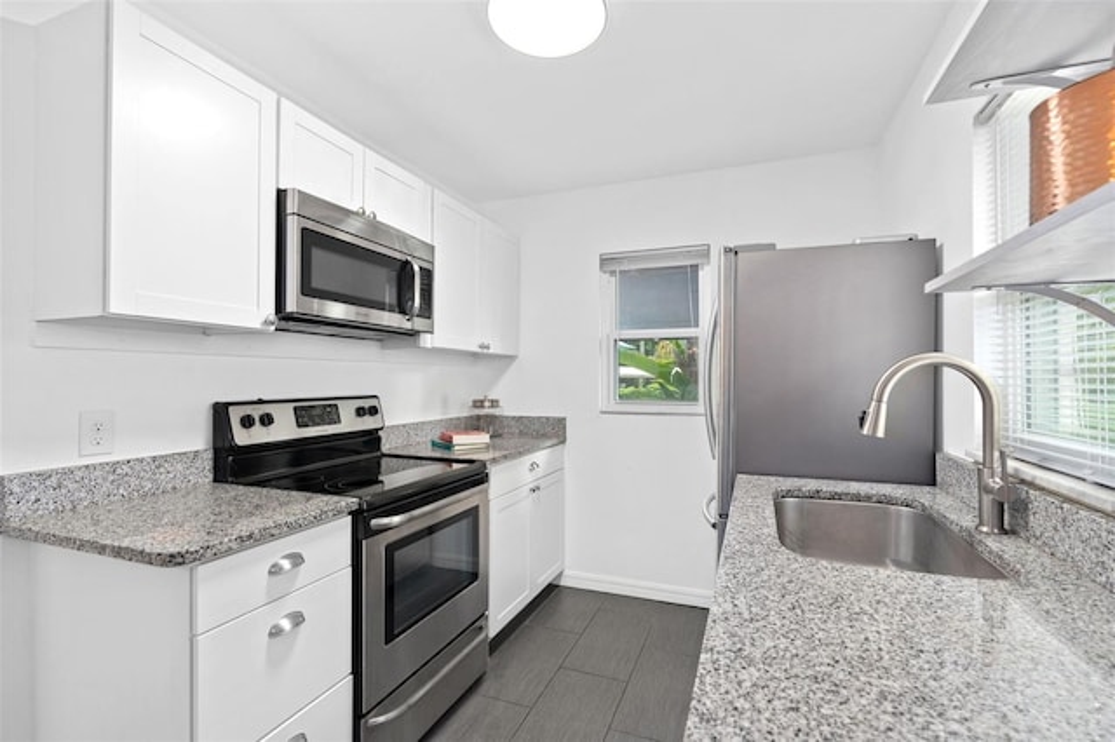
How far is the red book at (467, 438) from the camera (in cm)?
263.9
